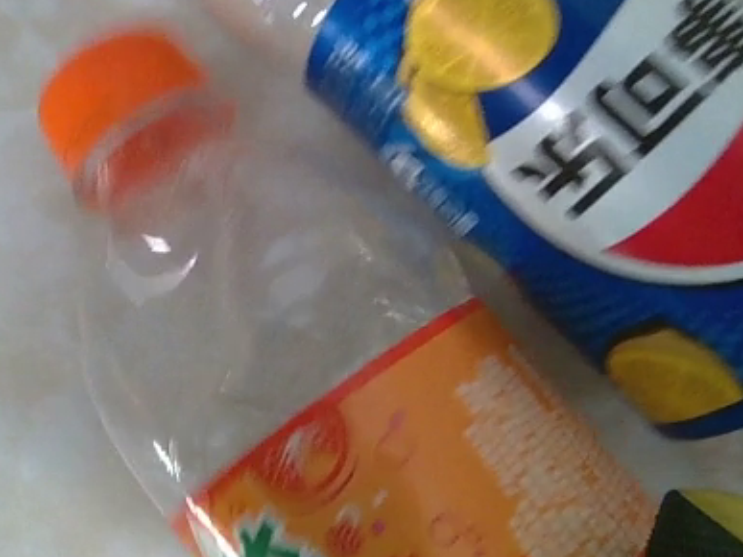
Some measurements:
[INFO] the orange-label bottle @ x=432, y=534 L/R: right
